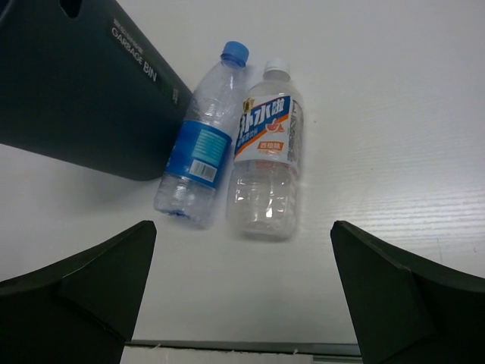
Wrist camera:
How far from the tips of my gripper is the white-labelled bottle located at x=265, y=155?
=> 6.0in
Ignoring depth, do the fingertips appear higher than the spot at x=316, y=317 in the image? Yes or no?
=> yes
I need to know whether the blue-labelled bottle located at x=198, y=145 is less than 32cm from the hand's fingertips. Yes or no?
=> yes
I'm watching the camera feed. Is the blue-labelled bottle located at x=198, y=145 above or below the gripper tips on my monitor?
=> above
